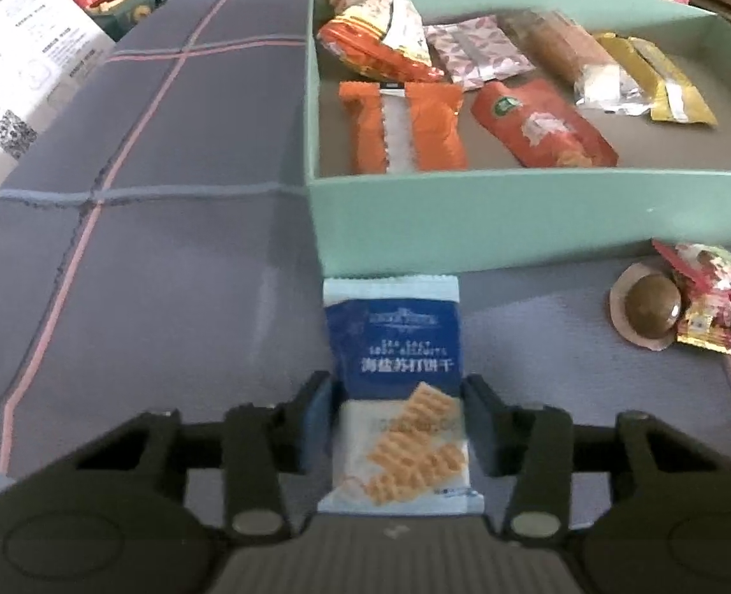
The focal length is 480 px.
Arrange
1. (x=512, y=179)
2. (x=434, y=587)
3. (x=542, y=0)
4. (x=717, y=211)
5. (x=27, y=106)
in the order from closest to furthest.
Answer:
1. (x=434, y=587)
2. (x=512, y=179)
3. (x=717, y=211)
4. (x=542, y=0)
5. (x=27, y=106)

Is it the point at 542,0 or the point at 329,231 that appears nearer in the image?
the point at 329,231

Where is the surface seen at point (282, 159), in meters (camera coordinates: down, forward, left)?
(-0.074, 0.246, 0.045)

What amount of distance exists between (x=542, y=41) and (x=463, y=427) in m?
0.286

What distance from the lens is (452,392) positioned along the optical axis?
0.475ft

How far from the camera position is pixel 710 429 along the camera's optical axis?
15.5cm

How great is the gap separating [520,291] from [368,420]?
0.312 feet

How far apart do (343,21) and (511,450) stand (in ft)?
0.776

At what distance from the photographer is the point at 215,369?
0.582 feet

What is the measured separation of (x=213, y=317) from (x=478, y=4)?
302 mm

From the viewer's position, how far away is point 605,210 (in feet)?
0.579

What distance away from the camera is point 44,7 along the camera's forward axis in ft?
1.218

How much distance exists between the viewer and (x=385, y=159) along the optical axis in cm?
20.9

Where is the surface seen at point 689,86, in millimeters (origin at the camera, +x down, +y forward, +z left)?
(-153, 265, -239)

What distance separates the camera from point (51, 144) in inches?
10.42

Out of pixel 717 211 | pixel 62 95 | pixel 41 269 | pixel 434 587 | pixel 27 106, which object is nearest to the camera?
pixel 434 587

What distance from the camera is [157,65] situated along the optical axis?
1.049ft

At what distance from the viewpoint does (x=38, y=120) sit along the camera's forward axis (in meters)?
0.344

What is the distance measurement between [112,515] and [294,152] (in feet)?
0.724

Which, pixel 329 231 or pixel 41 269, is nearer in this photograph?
pixel 329 231

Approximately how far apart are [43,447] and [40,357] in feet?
0.146

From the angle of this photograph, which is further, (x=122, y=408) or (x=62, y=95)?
(x=62, y=95)

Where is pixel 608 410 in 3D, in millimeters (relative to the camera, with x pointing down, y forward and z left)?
(46, 164, -94)
